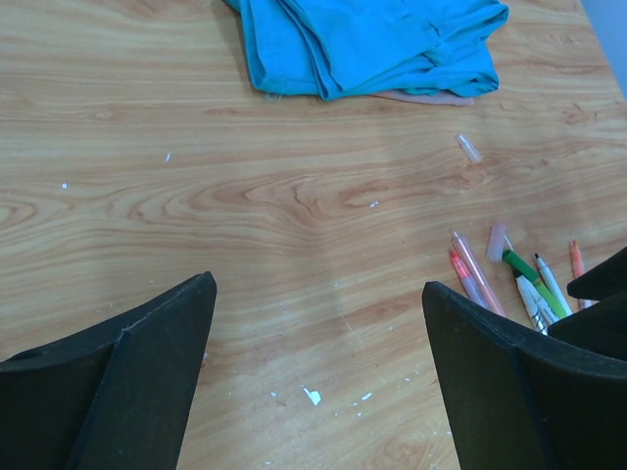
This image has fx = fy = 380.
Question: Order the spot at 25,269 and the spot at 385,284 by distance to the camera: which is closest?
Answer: The spot at 25,269

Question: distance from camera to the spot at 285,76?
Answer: Approximately 11.5 inches

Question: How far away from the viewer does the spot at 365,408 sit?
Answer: Approximately 10.7 inches

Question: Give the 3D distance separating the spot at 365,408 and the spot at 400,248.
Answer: Approximately 5.1 inches

